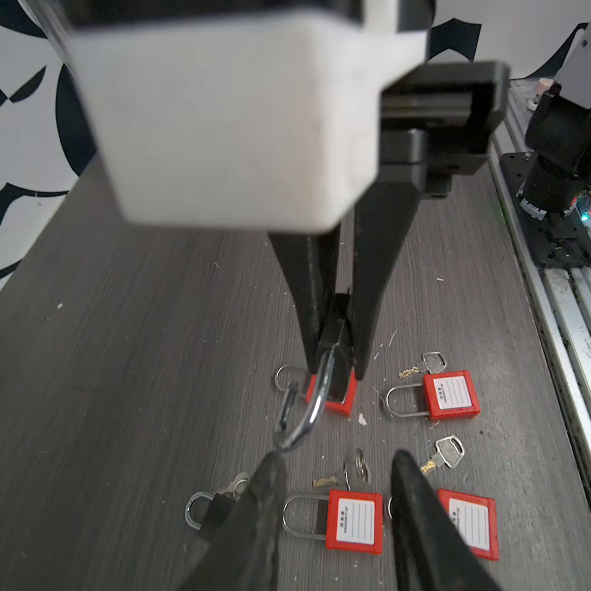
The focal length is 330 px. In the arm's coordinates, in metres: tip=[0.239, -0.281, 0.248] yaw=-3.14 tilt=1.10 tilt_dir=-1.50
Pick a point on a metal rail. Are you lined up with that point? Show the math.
Metal rail: pixel (567, 328)
Where the gripper would land if lowered vertically: (368, 515)
Gap right in the image ≈ 0.227 m
Gap up in the image ≈ 0.159 m
Image right, in the arm's axes = (cos(yaw), sin(yaw)) = (cos(-3.14), sin(-3.14)) = (-1.000, -0.002)
Image up, in the arm's axes = (-sin(yaw), cos(yaw)) = (0.002, -1.000)
Move = gap right × image right + gap up × image up = 0.227 × (-1.000, -0.002) + 0.159 × (0.002, -1.000) = (-0.227, -0.159) m
Goal = tip + move = (0.239, -0.281) + (-0.227, -0.159) = (0.012, -0.440) m
Distance to move = √((-0.227)² + (-0.159)²) = 0.277 m
Lined up (within 0.02 m)? 0.277 ≥ 0.02, so no
